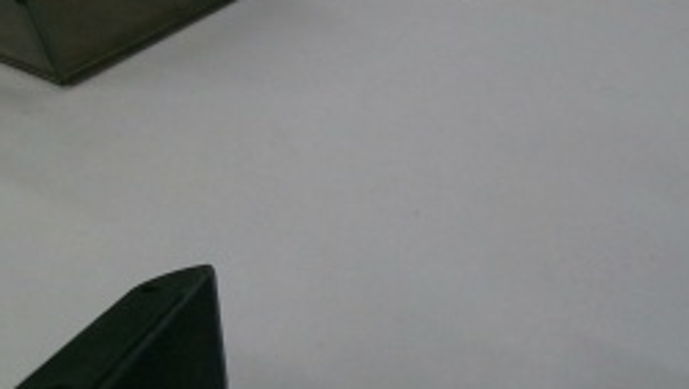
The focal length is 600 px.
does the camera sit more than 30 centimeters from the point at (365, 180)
No.

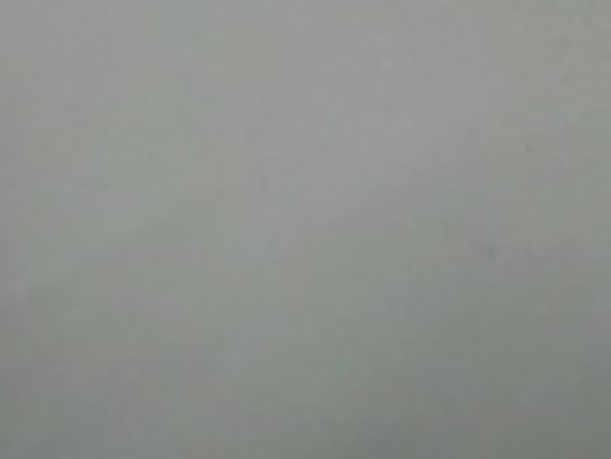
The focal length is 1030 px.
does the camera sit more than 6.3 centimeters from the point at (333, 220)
Yes.

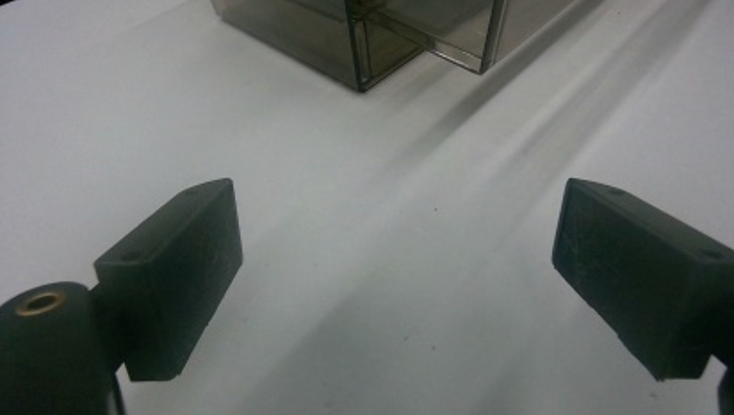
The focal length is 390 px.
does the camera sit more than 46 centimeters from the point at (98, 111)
No.

